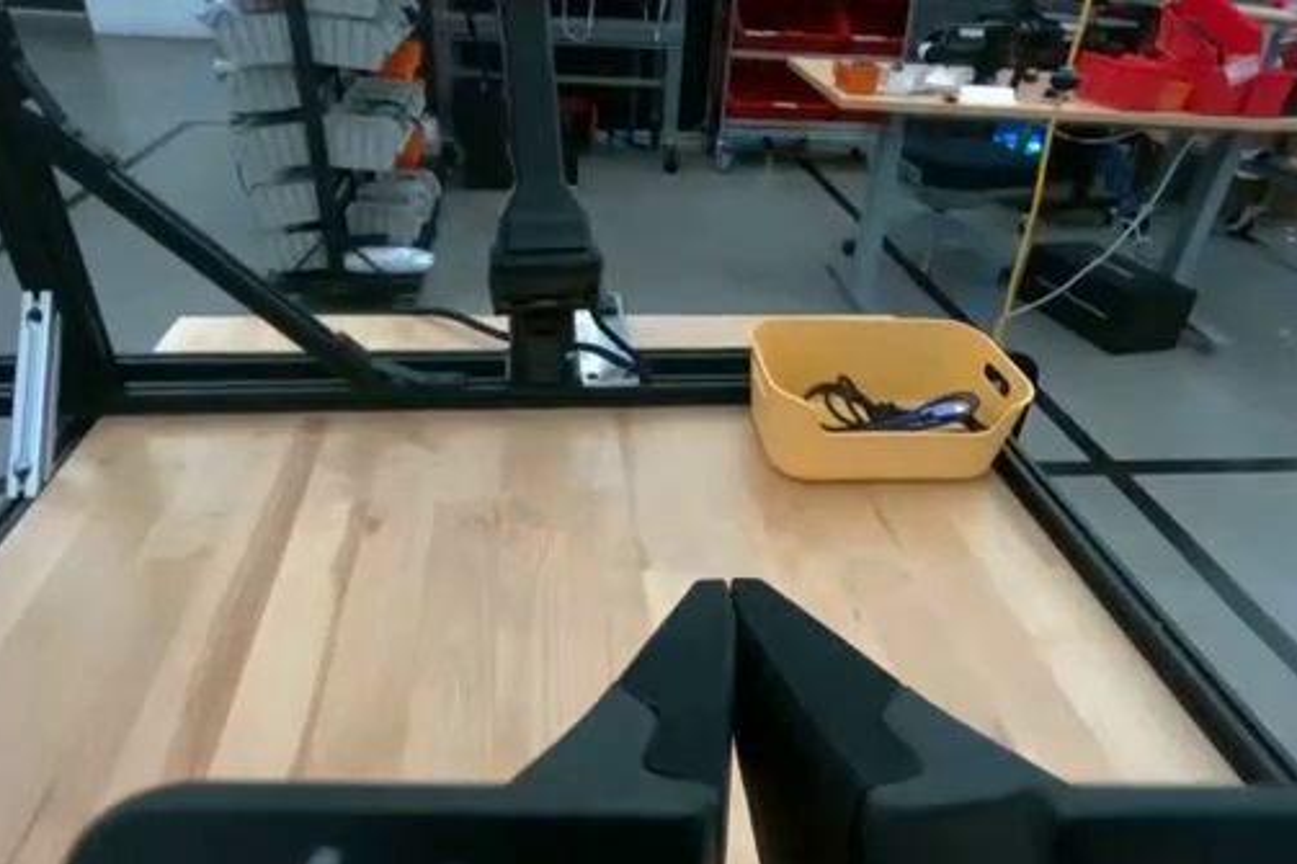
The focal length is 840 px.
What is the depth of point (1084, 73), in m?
2.394
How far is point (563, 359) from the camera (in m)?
0.696
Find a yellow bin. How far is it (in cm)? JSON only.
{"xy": [911, 359], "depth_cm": 70.3}
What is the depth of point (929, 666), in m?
0.488
